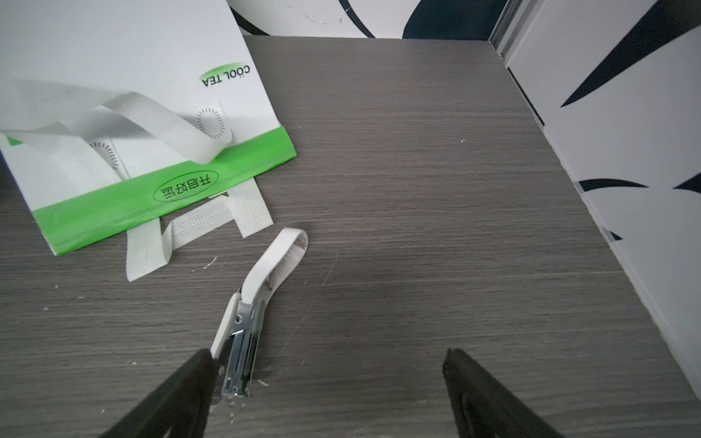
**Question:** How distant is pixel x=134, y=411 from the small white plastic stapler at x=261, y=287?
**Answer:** 10.2 cm

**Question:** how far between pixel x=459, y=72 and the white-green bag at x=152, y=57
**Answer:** 34.2 cm

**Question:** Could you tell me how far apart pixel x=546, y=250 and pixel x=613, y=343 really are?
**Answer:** 6.8 cm

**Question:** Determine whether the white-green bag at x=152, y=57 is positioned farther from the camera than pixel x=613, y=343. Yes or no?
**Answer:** yes

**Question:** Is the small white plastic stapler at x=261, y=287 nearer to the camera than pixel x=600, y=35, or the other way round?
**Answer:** the small white plastic stapler at x=261, y=287

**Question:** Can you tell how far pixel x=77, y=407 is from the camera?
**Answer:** 14.4 cm

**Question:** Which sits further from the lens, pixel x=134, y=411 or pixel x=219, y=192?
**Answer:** pixel x=219, y=192

